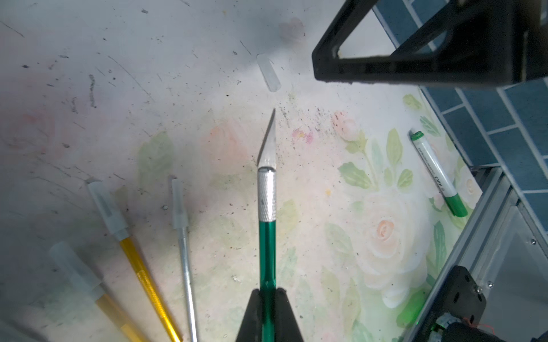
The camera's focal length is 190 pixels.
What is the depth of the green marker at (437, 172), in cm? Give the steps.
Physical span ≈ 13.7 cm
Edge pixels: (415, 132), (462, 217)
Apparent span = √((462 - 415)² + (217 - 132)²) = 97 px
Depth = focal length × physical span / apparent span = 190 × 13.7 / 97 = 26.8 cm
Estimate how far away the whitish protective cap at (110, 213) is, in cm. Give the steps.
Physical span ≈ 4.7 cm
Edge pixels: (93, 182), (124, 238)
Apparent span = √((124 - 93)² + (238 - 182)²) = 64 px
Depth = focal length × physical span / apparent span = 190 × 4.7 / 64 = 14.0 cm
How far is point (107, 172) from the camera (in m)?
0.16
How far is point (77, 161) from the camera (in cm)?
15.2
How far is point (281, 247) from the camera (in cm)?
19.8
